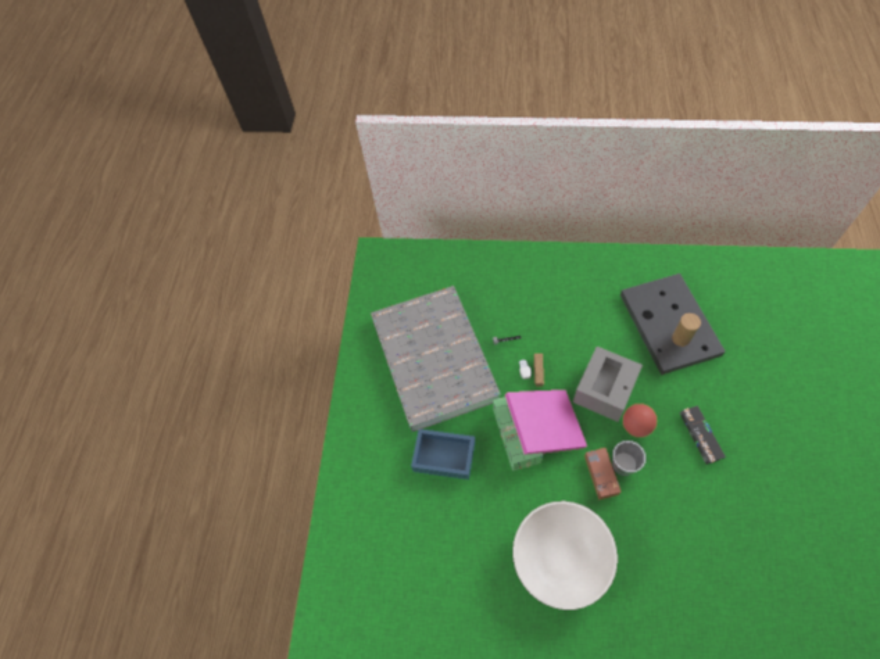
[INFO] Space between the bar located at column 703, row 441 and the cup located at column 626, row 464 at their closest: 11.0cm
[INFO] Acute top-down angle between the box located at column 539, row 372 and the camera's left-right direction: 88 deg
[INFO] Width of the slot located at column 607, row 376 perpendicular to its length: 3.2cm
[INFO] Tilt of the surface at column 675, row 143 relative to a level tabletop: 90 deg
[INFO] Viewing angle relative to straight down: 30 deg
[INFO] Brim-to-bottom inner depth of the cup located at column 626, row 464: 4.2cm
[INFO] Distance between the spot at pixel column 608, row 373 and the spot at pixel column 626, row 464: 16.1cm
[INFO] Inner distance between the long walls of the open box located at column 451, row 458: 5.5cm
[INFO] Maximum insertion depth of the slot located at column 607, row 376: 2.3cm
